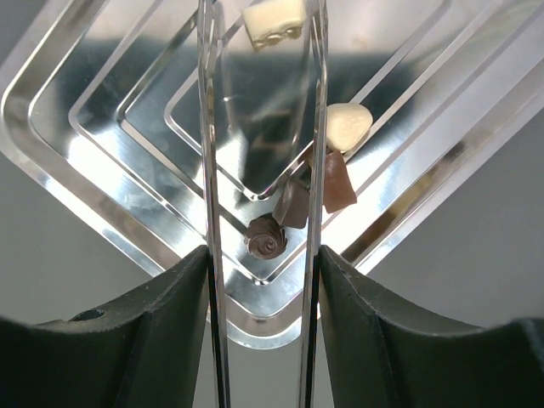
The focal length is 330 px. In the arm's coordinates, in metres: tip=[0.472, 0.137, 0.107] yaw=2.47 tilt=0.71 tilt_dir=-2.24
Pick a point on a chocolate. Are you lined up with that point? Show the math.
Chocolate: at (265, 235)
Where the gripper would land if lowered straight down: (265, 218)
Offset right in the picture ≈ 0.000 m
Offset up in the picture ≈ -0.009 m
Picture right, in the arm's axes = (cos(yaw), sin(yaw)) = (cos(2.47), sin(2.47)) = (-0.783, 0.622)
Picture up, in the arm's axes = (-sin(yaw), cos(yaw)) = (-0.622, -0.783)
Move = offset right * picture right + offset up * picture up = 0.000 * (-0.783, 0.622) + (-0.009) * (-0.622, -0.783) = (0.006, 0.007) m
New position = tip + move = (0.472, 0.137) + (0.006, 0.007) = (0.478, 0.144) m
Distance to move = sqrt(0.006^2 + 0.007^2) = 0.009 m
Lined up (within 0.02 m)? 0.009 < 0.02, so yes
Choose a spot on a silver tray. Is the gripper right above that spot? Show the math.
Silver tray: at (99, 76)
Where the gripper would land if lowered straight down: (265, 218)
Offset right in the picture ≈ -0.106 m
Offset up in the picture ≈ 0.090 m
Picture right, in the arm's axes = (cos(yaw), sin(yaw)) = (cos(2.47), sin(2.47)) = (-0.783, 0.622)
Picture up, in the arm's axes = (-sin(yaw), cos(yaw)) = (-0.622, -0.783)
Move = offset right * picture right + offset up * picture up = -0.106 * (-0.783, 0.622) + 0.090 * (-0.622, -0.783) = (0.027, -0.136) m
New position = tip + move = (0.472, 0.137) + (0.027, -0.136) = (0.499, 0.001) m
Distance to move = sqrt(0.027^2 + (-0.136)^2) = 0.139 m
Lined up (within 0.02 m)? 0.139 >= 0.02, so no
